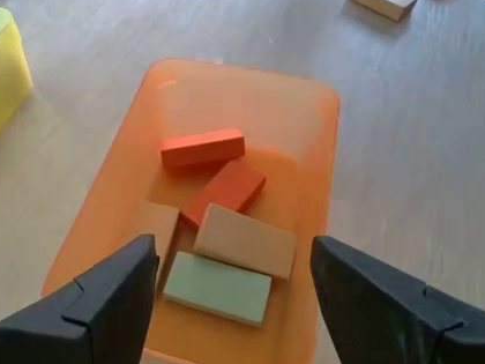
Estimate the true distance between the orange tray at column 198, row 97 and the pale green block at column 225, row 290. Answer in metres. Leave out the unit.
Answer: 0.136
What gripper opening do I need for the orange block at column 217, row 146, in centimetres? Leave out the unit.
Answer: 2.1
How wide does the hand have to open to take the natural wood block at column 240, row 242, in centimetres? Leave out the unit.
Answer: 3.2
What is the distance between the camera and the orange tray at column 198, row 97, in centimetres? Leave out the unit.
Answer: 27.0
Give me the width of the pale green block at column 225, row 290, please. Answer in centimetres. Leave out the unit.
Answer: 2.8
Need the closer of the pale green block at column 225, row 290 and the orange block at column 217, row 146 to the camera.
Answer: pale green block
